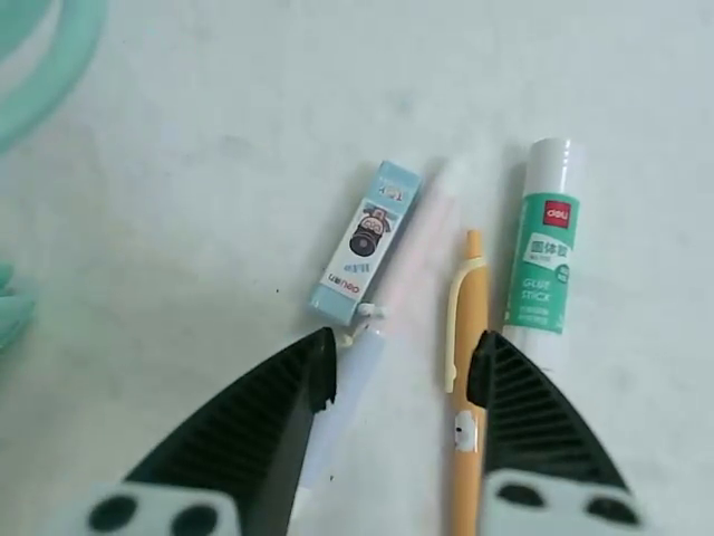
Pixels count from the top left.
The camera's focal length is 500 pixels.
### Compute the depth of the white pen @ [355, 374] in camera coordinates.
177 mm

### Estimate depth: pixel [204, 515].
72 mm

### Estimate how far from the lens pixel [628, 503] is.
75 mm

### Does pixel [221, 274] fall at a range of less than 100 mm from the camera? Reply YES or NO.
NO

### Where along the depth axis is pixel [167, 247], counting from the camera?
192 mm

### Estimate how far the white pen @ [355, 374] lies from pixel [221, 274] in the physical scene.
63 mm

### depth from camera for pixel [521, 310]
173 mm

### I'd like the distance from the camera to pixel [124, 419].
184 mm

